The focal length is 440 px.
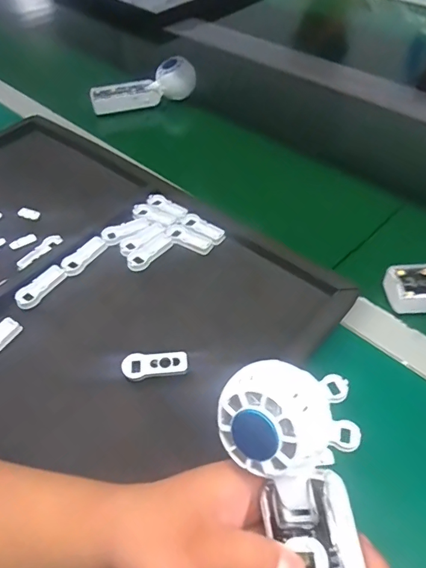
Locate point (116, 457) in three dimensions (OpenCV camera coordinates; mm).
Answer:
(-80, 145, 367)

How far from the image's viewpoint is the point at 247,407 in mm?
242

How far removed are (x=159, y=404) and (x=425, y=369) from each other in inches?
9.52

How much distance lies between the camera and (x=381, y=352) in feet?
1.355

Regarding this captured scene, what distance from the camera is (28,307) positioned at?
0.441 metres

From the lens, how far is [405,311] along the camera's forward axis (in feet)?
1.441

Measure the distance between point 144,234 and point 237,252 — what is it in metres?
0.107

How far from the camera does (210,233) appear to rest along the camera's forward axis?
19.69 inches

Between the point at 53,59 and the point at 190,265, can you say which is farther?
the point at 53,59

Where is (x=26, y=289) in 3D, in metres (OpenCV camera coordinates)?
(-0.192, 0.005, 0.452)

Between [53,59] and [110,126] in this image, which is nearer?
[110,126]

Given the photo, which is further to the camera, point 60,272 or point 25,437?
point 60,272

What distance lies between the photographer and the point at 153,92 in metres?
0.695

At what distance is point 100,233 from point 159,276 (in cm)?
9.2

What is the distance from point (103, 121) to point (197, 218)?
303 millimetres

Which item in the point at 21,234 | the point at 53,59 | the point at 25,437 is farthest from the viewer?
the point at 53,59

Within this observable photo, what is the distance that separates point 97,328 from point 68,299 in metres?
0.048

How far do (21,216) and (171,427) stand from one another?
1.045ft

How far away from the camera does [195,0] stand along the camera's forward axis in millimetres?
956

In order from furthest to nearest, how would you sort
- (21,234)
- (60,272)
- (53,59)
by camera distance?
(53,59), (21,234), (60,272)

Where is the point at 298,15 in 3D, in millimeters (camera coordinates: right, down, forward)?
(304, -952, 1562)

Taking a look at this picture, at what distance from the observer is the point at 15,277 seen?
1.493 ft

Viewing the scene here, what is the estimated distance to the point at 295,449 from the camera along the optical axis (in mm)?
232
